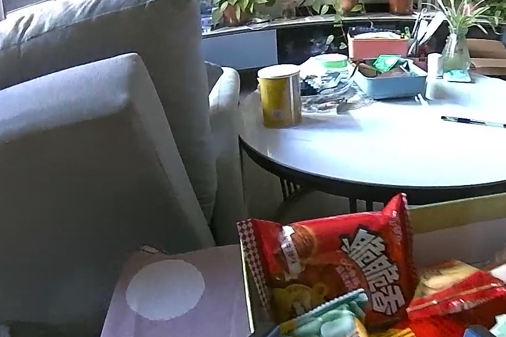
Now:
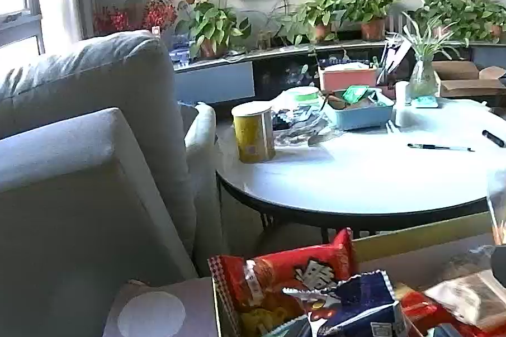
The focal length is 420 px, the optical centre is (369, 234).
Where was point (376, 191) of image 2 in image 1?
[409, 163]
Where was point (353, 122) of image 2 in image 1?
[384, 91]
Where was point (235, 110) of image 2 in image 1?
[261, 72]
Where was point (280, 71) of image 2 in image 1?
[304, 41]
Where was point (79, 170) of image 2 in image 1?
[89, 119]
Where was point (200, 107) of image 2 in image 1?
[224, 68]
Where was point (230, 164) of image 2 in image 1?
[252, 129]
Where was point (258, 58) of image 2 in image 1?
[282, 26]
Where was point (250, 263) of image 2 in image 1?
[288, 229]
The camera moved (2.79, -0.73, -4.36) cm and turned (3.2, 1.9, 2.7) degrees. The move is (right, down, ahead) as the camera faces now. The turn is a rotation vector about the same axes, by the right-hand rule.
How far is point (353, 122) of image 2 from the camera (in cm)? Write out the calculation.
Match in image 1: (384, 91)
Lens distortion: too large to triangulate
Depth ≈ 98.5 cm
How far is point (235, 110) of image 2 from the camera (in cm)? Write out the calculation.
Match in image 1: (261, 72)
Lens distortion: too large to triangulate
Depth ≈ 82.2 cm
